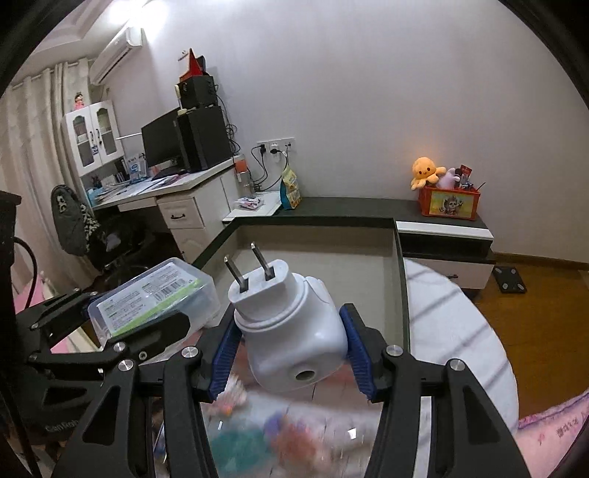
I'd like to know which is nearer the camera: the round white table near (460, 331) or the orange toy bin near (449, 202).
A. the orange toy bin B. the round white table
=> B
What distance separates the surface at (441, 133) from the camera?
A. 185.6 centimeters B. 86.6 centimeters
=> B
is the tray near (324, 243) further away than 25 centimeters from cam
A. No B. Yes
=> B
i need the depth for the white plug adapter near (291, 327)
A. 2.3 centimeters B. 7.8 centimeters C. 1.3 centimeters D. 4.3 centimeters
=> B
How far back from the lens is the surface at (138, 191)?
A. 245.8 centimeters B. 121.1 centimeters C. 498.9 centimeters D. 59.6 centimeters
=> B
